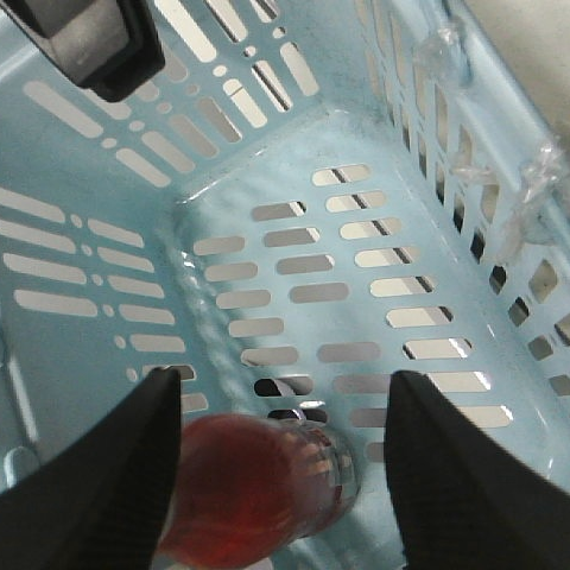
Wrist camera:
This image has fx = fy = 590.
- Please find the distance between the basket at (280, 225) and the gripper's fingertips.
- 23.7cm
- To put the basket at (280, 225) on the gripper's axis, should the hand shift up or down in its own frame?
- down
